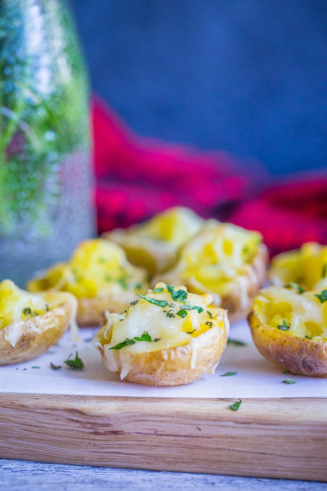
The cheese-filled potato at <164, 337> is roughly 40 mm across.
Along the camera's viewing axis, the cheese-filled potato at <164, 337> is 299 mm out.
